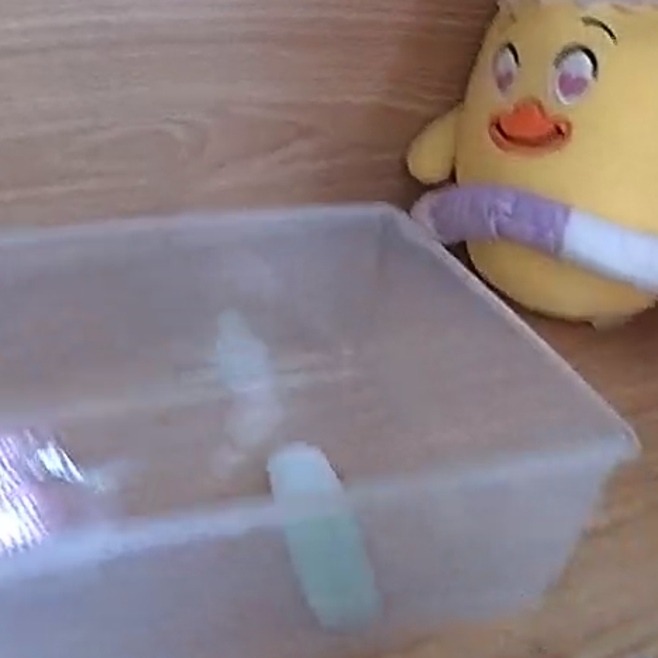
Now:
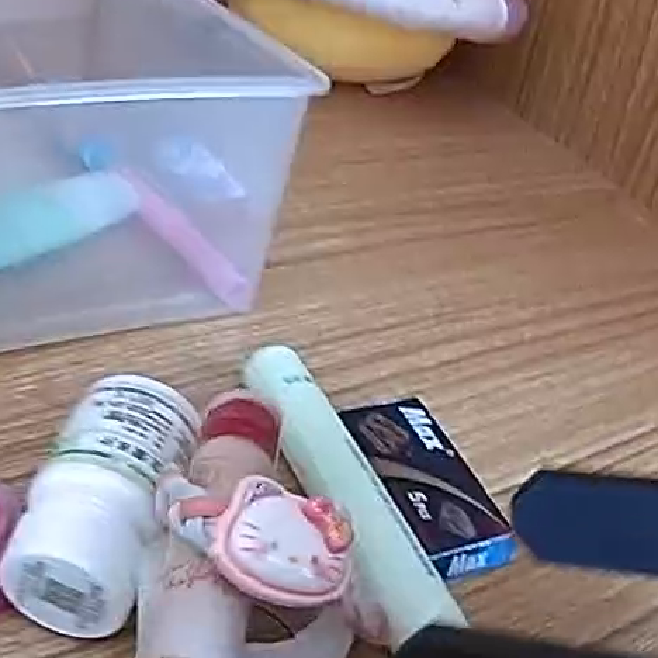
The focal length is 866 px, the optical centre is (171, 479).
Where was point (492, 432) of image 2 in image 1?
out of view
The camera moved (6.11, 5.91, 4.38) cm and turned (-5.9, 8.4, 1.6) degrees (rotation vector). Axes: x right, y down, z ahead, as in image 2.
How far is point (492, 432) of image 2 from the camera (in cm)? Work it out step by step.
In image 1: out of view, so can't triangulate
Estimated depth ≈ 22.2 cm
